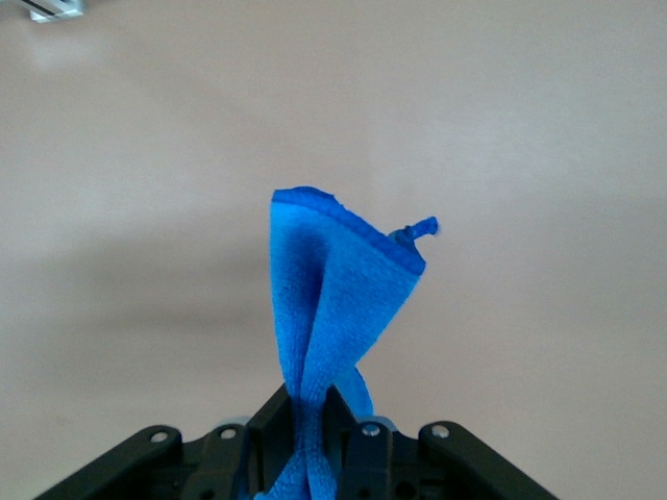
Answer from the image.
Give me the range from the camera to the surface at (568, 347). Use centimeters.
53.0 centimeters

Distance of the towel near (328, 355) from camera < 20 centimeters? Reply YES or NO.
YES

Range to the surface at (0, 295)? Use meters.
0.700 meters

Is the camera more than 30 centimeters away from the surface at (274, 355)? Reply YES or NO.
YES

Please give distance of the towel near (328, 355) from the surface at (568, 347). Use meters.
0.505 meters

